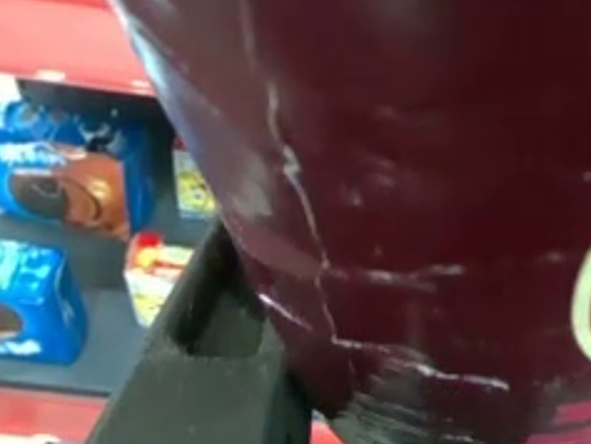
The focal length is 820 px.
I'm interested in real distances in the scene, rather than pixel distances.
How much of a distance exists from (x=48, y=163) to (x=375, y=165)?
26.46 inches

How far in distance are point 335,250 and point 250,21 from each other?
1.8 cm

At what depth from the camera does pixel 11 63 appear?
0.37 m

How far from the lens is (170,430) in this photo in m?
0.07

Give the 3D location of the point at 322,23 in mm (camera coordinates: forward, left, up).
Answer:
(37, -1, 9)

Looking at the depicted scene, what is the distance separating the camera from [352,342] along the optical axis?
0.206 ft

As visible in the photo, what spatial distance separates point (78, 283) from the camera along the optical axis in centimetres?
71.4

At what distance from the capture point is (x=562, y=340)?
54mm

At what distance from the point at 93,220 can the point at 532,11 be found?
713 mm

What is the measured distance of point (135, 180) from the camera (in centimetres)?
69.6

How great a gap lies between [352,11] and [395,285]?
0.87 inches

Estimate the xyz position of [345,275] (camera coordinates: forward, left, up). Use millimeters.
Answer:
(54, -3, -3)

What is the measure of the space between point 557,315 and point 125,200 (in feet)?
2.18

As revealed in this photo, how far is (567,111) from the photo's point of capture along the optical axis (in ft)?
0.12

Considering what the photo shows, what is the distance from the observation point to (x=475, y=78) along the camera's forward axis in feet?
0.12

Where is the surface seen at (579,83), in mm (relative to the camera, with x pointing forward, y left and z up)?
(36, -13, 6)

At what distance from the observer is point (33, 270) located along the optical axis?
648 millimetres
